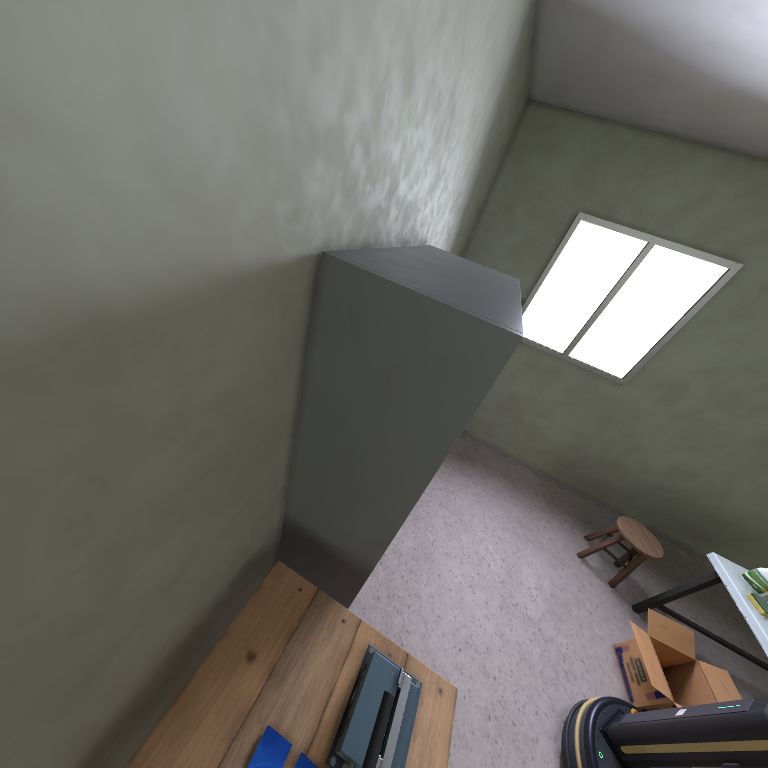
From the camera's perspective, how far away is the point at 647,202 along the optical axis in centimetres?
179.1

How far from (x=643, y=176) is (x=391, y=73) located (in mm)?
2200

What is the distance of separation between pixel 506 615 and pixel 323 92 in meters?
2.54

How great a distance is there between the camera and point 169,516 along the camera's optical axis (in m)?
0.54

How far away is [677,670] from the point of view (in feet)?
5.43

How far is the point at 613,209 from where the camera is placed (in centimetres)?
186.9

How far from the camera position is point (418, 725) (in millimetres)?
777

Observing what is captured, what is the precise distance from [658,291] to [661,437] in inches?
50.66

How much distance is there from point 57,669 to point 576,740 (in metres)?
2.05

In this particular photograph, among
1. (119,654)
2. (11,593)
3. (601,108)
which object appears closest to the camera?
(11,593)

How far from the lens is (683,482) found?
244.2 centimetres

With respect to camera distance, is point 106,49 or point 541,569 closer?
point 106,49

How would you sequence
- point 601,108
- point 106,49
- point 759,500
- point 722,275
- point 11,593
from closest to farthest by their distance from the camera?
point 106,49 → point 11,593 → point 601,108 → point 722,275 → point 759,500

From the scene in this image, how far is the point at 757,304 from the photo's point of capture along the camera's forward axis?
1.79 meters

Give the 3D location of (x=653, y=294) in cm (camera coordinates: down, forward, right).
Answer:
(-65.4, 196.7, 197.0)

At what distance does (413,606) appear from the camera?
5.418ft

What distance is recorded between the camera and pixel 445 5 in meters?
0.58

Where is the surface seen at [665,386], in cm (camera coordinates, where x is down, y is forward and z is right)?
(2.0, 218.6, 228.7)

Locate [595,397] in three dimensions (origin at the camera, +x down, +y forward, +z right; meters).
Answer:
(0.122, 2.427, 1.908)

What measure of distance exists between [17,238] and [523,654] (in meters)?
2.51

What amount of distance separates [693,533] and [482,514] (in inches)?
85.94

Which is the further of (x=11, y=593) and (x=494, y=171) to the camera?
(x=494, y=171)

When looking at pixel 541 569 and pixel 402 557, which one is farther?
pixel 541 569
